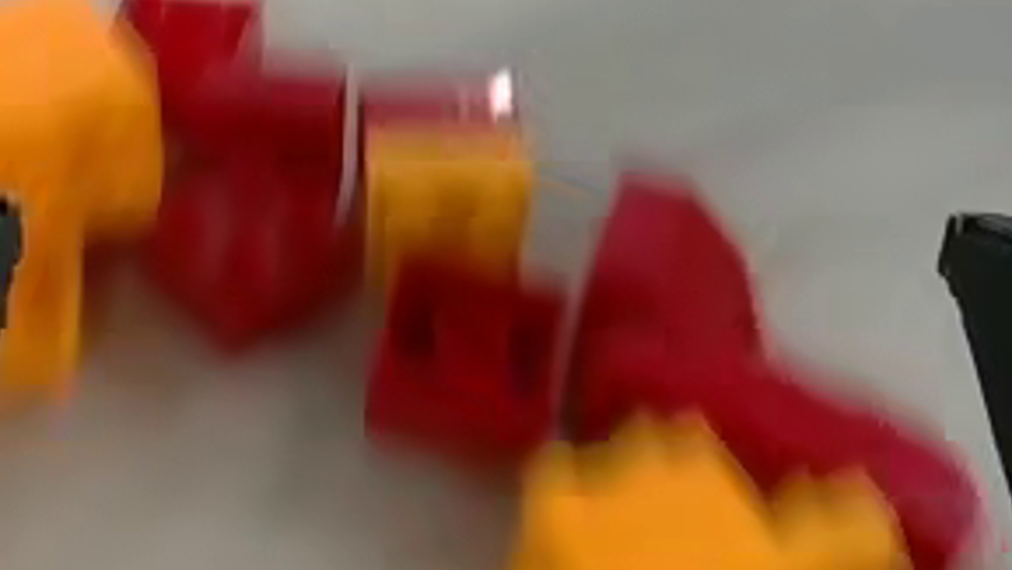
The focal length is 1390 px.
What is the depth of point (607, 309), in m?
0.229
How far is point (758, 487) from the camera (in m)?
0.203
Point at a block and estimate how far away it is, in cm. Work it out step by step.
Location: (467, 344)
Opposite edges: (449, 454), (486, 273)
Size in pixels = sqrt((486 - 449)^2 + (454 - 273)^2) = 185 px
Real size ≈ 3.2 cm
Distance = focal length * real size / size in pixels = 1390 * 3.2 / 185 = 24.0 cm
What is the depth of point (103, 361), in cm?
24.1
